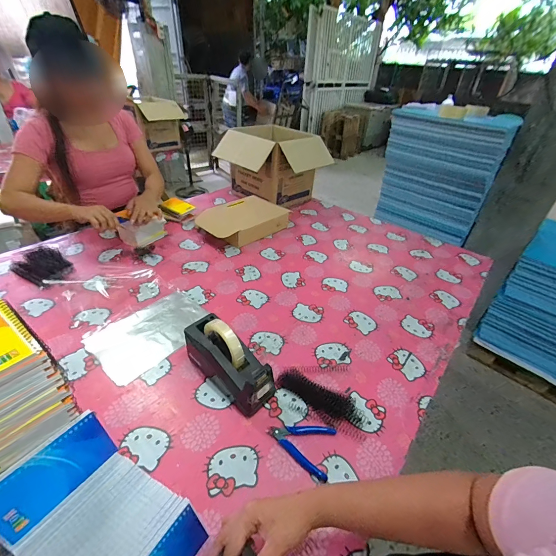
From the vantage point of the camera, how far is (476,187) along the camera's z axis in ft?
5.267

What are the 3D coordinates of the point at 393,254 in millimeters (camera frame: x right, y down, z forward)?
(429, -87, 1099)

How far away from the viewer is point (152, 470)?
483 millimetres

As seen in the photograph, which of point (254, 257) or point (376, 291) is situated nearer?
point (376, 291)

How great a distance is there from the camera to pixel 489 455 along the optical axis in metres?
1.352

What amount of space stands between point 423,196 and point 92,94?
1.789 metres

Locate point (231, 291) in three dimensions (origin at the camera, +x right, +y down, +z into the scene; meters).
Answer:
(-0.135, 0.038, 0.863)

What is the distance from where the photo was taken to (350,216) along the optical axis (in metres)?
1.365

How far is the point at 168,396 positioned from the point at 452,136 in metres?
1.829

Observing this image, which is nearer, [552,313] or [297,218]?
[297,218]

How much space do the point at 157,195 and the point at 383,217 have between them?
1571 millimetres

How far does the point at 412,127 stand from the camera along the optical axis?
1.702 meters

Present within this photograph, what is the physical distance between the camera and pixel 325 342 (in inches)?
28.79

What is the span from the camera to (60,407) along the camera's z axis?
0.362 m

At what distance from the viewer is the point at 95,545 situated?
0.353 m

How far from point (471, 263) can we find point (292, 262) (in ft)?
2.218

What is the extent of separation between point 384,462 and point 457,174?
5.470 ft

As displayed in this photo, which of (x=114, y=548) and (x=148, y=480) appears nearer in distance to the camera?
(x=114, y=548)

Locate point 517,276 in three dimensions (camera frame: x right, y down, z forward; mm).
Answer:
(1261, -9, 1558)

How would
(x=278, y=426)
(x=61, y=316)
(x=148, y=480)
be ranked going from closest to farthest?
(x=148, y=480) < (x=278, y=426) < (x=61, y=316)

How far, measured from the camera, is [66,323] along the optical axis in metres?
0.717

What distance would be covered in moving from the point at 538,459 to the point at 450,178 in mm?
1445

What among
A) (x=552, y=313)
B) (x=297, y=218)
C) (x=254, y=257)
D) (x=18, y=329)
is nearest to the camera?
(x=18, y=329)
